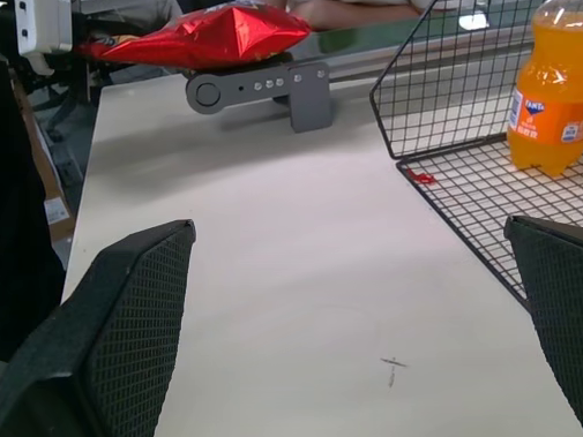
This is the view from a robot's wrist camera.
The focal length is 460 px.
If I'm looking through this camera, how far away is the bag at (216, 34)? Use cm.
41.6

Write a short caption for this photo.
Robot gripper over a white table

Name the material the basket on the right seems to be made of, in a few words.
Black metal wire

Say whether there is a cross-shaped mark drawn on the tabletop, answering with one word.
Yes

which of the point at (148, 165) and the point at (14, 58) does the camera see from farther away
point at (148, 165)

